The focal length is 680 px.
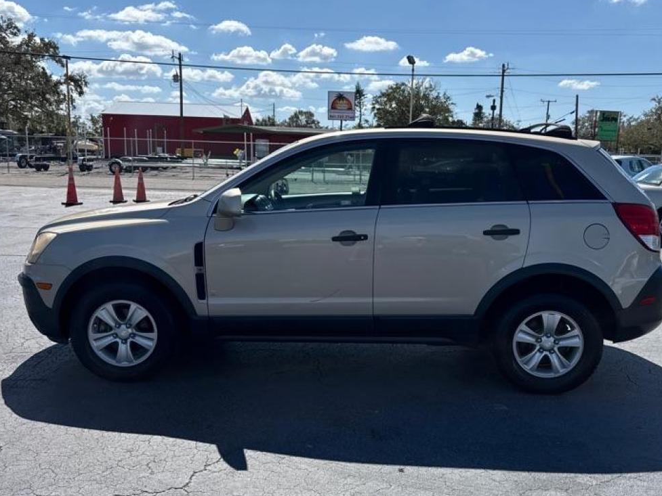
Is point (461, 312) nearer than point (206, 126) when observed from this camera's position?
Yes

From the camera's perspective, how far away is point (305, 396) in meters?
4.74

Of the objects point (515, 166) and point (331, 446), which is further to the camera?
point (515, 166)

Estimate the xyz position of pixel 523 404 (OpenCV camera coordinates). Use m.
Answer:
(1.32, 1.08, 4.57)

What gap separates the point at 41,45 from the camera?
58352mm

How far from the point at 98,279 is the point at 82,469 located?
1.61 metres

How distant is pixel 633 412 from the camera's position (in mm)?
4450

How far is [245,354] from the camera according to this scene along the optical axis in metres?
5.68

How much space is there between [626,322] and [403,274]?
160 cm

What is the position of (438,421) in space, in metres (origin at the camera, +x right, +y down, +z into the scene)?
(0.69, 1.12, 4.31)

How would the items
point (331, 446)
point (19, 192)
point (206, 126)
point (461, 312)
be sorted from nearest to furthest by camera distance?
point (331, 446) → point (461, 312) → point (19, 192) → point (206, 126)

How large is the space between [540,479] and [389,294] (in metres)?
1.63

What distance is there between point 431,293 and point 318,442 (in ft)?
4.33

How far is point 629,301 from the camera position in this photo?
4.60 metres

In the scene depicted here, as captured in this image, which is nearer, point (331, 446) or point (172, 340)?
point (331, 446)

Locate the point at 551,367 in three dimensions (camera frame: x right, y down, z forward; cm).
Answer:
(155, 84, 467)

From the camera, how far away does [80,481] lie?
141 inches

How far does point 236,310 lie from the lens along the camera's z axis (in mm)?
4793

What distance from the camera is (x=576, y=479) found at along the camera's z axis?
3556mm

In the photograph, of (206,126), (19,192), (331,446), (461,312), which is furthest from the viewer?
(206,126)

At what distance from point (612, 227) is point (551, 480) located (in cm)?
188

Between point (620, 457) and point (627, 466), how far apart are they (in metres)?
0.11

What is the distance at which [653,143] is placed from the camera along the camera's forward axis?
2882 inches
